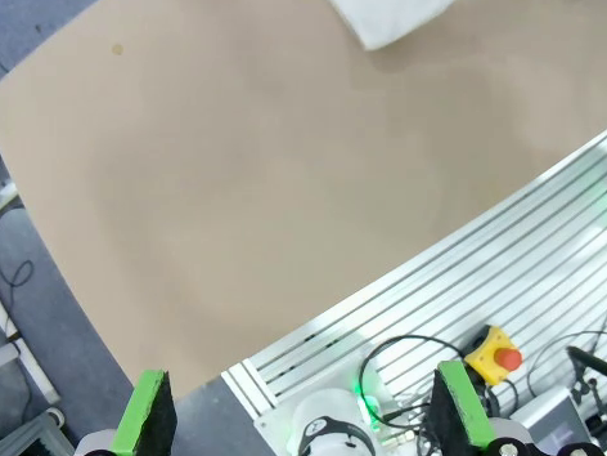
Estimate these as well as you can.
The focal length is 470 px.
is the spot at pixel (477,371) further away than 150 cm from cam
Nope.
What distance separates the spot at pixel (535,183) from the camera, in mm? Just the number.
783
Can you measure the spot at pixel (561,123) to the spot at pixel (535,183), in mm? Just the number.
166
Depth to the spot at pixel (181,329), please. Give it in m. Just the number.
0.661
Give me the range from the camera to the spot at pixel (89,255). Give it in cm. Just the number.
65.7
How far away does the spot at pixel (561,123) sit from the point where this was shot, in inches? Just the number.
25.3
